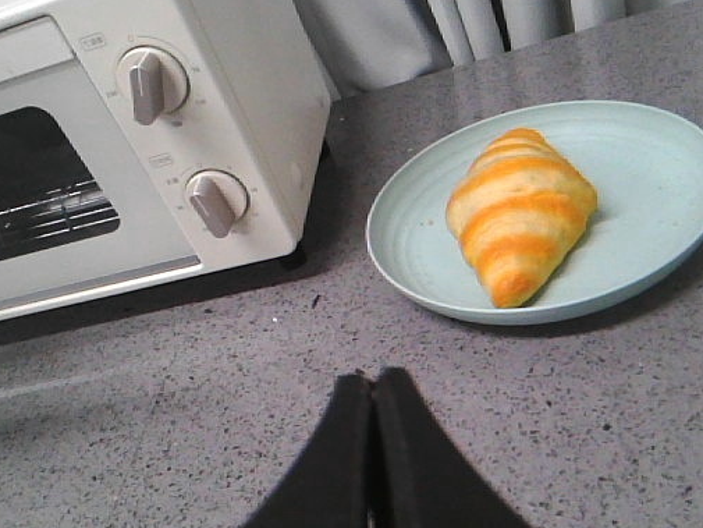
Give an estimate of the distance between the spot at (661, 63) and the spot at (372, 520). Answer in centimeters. It's about 49.7 cm.
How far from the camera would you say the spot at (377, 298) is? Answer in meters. Looks like 0.398 m.
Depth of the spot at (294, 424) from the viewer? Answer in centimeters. It's 34.4 cm away.
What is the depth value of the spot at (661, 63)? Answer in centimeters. It's 49.7 cm away.
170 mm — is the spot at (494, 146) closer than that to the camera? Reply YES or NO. NO
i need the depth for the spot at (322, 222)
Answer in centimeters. It's 48.5 cm away.
